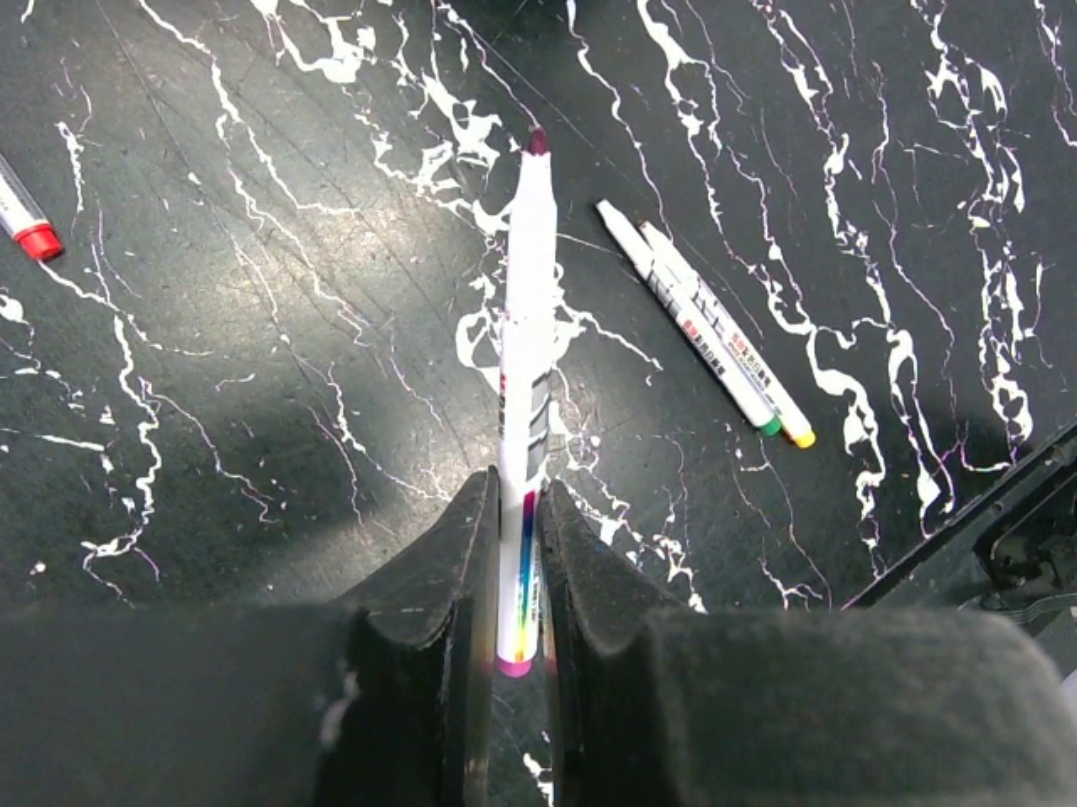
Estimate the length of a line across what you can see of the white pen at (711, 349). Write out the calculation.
Physical span: about 12.8 cm
Opposite edges: (601, 201), (774, 432)
Span in the image = sqrt((774 - 601)^2 + (432 - 201)^2) = 289 px
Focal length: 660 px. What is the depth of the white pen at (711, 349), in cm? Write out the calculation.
Depth = focal length * physical span / span in the image = 660 * 12.8 / 289 = 29.2 cm
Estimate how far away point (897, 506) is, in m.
0.337
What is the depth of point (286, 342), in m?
0.230
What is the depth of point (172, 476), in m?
0.220
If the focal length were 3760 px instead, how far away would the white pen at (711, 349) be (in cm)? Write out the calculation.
Depth = focal length * physical span / span in the image = 3760 * 12.8 / 289 = 166.5 cm
